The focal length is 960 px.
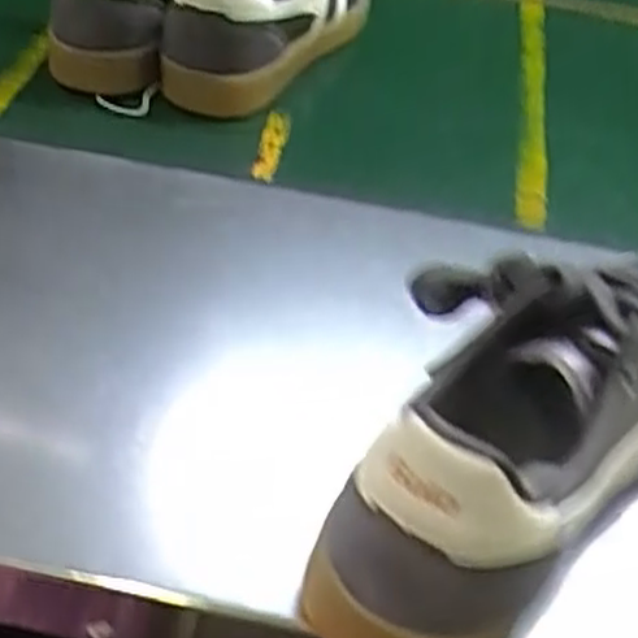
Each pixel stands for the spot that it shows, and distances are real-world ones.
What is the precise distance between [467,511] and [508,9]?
636 mm

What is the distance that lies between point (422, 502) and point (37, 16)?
54.9cm

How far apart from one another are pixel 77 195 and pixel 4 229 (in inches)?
2.51

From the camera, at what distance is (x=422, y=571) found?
27.9 cm

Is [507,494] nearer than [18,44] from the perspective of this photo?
Yes

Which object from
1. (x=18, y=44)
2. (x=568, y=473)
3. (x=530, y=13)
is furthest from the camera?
(x=530, y=13)

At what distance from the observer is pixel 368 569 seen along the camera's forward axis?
0.294m

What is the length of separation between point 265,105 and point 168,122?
0.064m

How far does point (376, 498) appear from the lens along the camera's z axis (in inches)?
11.01

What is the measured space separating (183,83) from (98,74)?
2.31 inches

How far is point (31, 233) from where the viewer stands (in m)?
0.570

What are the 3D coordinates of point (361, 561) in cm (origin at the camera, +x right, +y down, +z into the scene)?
(1.3, 7.5, 29.6)

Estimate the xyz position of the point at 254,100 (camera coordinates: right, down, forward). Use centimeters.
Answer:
(-4.1, -13.7, 61.2)

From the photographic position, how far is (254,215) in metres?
0.514

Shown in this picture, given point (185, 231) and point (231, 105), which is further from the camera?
point (231, 105)

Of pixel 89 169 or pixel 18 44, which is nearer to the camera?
pixel 89 169

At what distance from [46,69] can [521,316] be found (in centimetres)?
45.1

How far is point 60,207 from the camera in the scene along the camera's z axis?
548 millimetres

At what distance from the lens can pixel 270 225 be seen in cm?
51.8

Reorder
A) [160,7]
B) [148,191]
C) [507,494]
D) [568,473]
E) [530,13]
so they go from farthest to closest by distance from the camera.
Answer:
[530,13] > [160,7] > [148,191] > [568,473] > [507,494]

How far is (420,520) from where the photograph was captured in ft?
0.891

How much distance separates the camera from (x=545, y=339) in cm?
33.3

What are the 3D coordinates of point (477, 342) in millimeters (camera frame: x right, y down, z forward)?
(54, 8, 337)
